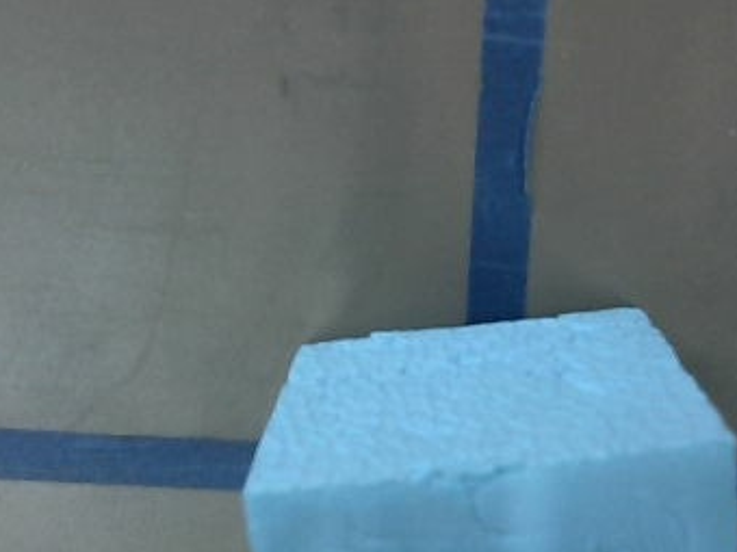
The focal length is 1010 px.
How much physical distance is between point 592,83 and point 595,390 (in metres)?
0.05

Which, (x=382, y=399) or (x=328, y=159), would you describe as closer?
(x=382, y=399)

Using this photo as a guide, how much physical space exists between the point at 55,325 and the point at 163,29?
55mm

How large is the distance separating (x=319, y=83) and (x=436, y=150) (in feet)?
0.07

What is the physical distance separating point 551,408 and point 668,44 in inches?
2.58

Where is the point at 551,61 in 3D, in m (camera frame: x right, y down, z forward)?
(0.029, -0.034, 0.162)

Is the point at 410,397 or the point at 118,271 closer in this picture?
the point at 410,397

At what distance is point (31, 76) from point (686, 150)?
10.8cm

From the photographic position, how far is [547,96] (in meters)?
0.16

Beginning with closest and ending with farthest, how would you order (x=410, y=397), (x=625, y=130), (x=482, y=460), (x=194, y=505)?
1. (x=482, y=460)
2. (x=410, y=397)
3. (x=625, y=130)
4. (x=194, y=505)

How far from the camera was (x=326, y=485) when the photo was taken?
0.12 meters

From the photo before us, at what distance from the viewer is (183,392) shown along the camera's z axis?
0.18 metres

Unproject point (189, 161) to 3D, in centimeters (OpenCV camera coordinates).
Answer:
(-3.0, -1.9, 16.9)

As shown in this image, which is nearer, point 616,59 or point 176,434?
point 616,59

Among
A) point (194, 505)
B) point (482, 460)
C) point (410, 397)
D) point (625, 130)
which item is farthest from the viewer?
point (194, 505)

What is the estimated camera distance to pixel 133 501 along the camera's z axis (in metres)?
0.18

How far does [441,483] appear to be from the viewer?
4.63 inches

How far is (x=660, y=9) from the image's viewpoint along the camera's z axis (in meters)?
0.16

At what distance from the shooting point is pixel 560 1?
0.16 m

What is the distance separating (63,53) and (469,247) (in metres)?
0.07

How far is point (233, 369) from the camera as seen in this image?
178 millimetres

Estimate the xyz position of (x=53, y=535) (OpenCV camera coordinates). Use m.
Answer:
(-0.058, 0.048, 0.188)

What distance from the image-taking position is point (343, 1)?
0.16 metres
